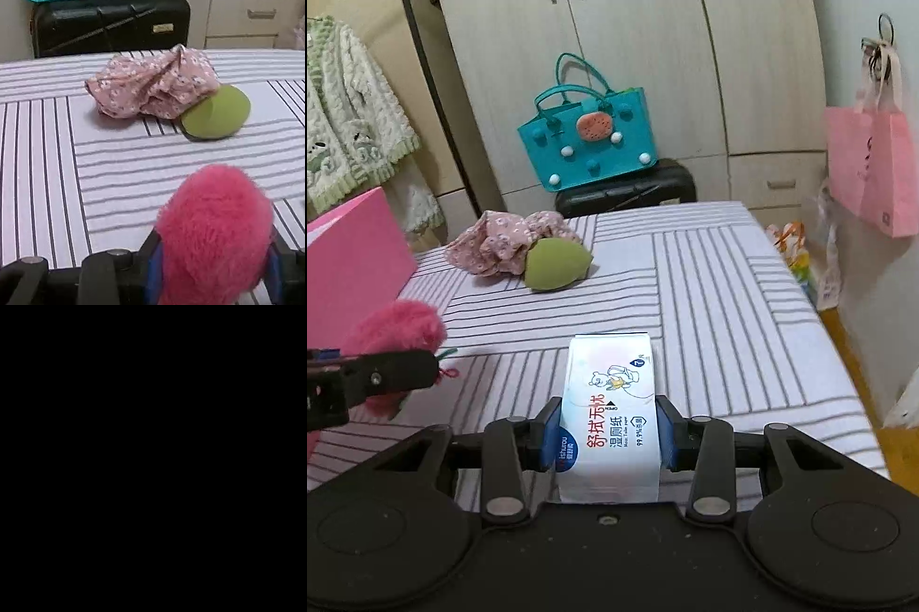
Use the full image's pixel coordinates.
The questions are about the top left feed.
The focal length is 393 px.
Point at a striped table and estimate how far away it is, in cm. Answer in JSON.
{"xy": [23, 155], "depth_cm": 24.7}
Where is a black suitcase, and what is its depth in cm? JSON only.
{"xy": [112, 21], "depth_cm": 79.0}
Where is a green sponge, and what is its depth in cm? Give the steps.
Pixel: (216, 118)
Opposite edges: (188, 139), (246, 95)
Size in the image = √((246 − 188)² + (139 − 95)²) = 73 px
Real size ≈ 5.4 cm
Distance = focal length × real size ÷ size in the image = 393 × 5.4 ÷ 73 = 29.1 cm
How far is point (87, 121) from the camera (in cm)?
28.5
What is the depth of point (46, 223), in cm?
21.0
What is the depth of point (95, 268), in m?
0.097
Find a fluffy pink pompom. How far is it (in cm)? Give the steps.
Pixel: (214, 239)
Opposite edges: (161, 243), (270, 243)
Size in the image = 270 − 161 = 109 px
Real size ≈ 3.8 cm
Distance = focal length × real size ÷ size in the image = 393 × 3.8 ÷ 109 = 13.7 cm
